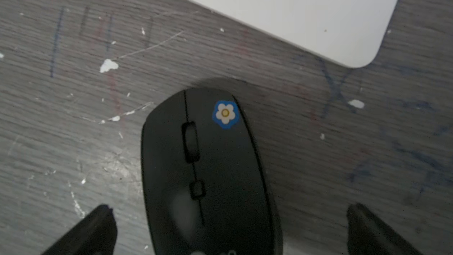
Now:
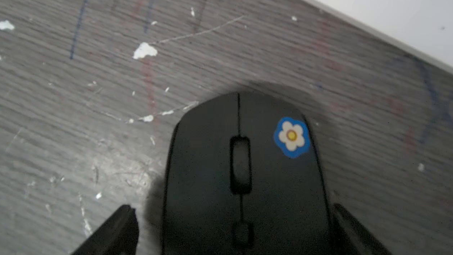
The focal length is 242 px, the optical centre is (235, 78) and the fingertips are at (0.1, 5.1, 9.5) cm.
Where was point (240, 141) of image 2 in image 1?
[189, 125]
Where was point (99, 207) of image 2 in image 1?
[84, 190]
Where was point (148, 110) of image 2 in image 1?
[115, 112]
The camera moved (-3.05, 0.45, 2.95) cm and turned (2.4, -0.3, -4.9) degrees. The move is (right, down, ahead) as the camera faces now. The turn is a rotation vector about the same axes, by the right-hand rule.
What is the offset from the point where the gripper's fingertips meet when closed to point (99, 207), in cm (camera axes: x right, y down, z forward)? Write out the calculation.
Match in image 1: (84, 190)
Lens distortion: small
Without the rotation = (84, 190) rotated by (-2.4, 0.3, 4.9) degrees = (73, 189)
Shift in x = 73 − 99 = -26 px
Pixels from centre = 73 − 235 = -162 px
Depth = (focal length × move right − pixels from centre × move ahead) / shift = (242 × (-3.05) − (-162) × 2.95) / (-26) = (-738.1 − (-477.9)) / (-26) = -260.2 / (-26) = 10.0 cm
Right of the camera ≈ -5.6 cm
Down from the camera ≈ 5.0 cm
Offset = (right, down, depth) − fingertips = (-5.6, 5.0, 10.0) − (0.1, 5.1, 9.5) = (-5.7, -0.1, 0.5) cm
If I closed now, would that point be between the fingertips? no
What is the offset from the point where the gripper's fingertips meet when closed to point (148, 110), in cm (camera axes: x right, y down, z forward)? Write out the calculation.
Match in image 1: (115, 112)
Lens distortion: small
Without the rotation = (115, 112) rotated by (-2.4, 0.3, 4.9) degrees = (113, 112)
Shift in x = 113 − 148 = -35 px
Pixels from centre = 113 − 235 = -122 px
Depth = (focal length × move right − pixels from centre × move ahead) / shift = (242 × (-3.05) − (-122) × 2.95) / (-35) = (-738.1 − (-359.9)) / (-35) = -378.2 / (-35) = 10.8 cm
Right of the camera = (x − centre x) × depth / focal length = (148 − 235) × 10.8 / 242 = -3.9 cm
Down from the camera = (y − centre y) × depth / focal length = (110 − 78) × 10.8 / 242 = 1.4 cm
Offset = (right, down, depth) − fingertips = (-3.9, 1.4, 10.8) − (0.1, 5.1, 9.5) = (-4.0, -3.7, 1.3) cm
If I closed now, would that point be between the fingertips? no
